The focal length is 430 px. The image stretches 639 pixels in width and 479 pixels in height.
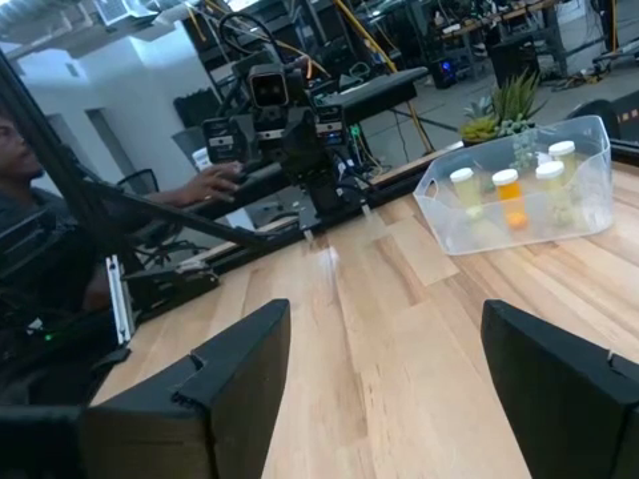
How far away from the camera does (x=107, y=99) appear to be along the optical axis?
3710 millimetres

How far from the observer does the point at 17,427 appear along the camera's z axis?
1.41 inches

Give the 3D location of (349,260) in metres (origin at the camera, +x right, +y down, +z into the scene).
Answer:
(0.043, 0.029, 0.595)

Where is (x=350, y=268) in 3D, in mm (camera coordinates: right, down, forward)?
(43, 38, 571)

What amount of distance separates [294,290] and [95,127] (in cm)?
378.9

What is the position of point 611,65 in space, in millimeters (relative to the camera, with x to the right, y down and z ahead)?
(2768, -1646, 3855)

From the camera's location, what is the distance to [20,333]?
2.651 ft

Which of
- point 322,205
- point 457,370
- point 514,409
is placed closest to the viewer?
point 514,409

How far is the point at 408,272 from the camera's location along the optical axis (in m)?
0.49

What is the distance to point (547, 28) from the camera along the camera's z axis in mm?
4232

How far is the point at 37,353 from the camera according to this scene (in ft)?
2.64

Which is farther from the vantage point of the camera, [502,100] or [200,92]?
[200,92]

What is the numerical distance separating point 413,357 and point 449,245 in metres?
0.16

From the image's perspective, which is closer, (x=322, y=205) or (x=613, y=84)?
(x=322, y=205)

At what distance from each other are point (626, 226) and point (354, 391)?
0.988 ft

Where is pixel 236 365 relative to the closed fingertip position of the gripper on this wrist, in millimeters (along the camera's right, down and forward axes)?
(-32, 1, -38)

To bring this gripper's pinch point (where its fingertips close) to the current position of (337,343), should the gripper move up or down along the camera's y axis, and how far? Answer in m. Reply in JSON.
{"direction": "down", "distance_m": 0.085}

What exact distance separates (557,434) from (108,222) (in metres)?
0.75

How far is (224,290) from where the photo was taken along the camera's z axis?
693 millimetres

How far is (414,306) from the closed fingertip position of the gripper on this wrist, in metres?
0.33

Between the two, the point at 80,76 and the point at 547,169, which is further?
the point at 80,76

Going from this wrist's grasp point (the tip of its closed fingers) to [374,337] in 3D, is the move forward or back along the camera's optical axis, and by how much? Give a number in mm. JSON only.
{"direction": "forward", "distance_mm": 304}

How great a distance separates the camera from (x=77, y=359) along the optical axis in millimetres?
779

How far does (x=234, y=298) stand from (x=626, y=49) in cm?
467.0

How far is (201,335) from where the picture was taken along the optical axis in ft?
1.90

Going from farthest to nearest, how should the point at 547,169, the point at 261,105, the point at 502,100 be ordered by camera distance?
the point at 502,100, the point at 261,105, the point at 547,169

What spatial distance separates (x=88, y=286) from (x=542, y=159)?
83.1 cm
